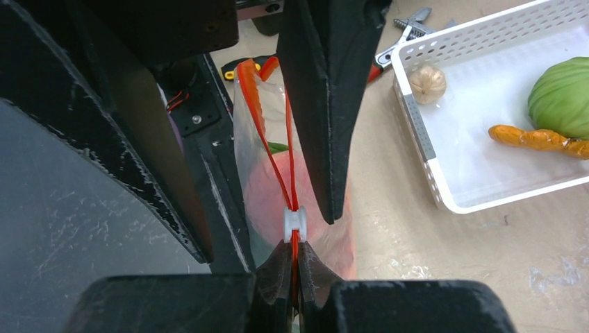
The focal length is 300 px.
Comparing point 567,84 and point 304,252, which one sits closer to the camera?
point 304,252

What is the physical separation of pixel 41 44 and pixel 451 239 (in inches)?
16.76

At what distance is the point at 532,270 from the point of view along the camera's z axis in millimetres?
363

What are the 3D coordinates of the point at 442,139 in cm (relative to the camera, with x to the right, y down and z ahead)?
(19.4, -4.2, 40.7)

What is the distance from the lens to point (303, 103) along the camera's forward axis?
4.08 inches

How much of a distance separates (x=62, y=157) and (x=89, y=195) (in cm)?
8.9

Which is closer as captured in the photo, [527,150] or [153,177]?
[153,177]

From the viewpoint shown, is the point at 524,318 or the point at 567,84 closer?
the point at 567,84

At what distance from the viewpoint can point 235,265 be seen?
416mm

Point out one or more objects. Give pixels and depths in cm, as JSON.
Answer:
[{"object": "orange carrot", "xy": [535, 139], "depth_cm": 33.3}, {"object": "white tray", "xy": [444, 198], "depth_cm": 31.7}, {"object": "green cabbage", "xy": [563, 97], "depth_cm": 32.6}, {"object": "white slider", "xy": [294, 223], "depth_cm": 13.1}]

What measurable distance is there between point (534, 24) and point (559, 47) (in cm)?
6.3

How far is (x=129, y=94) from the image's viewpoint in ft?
0.248

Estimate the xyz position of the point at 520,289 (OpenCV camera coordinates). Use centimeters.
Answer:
(26.8, 14.5, 36.2)

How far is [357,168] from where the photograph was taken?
0.423 meters

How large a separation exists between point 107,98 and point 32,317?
583mm

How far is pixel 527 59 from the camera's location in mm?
411

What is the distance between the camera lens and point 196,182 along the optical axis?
0.452 m

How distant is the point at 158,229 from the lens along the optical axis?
1.466 feet
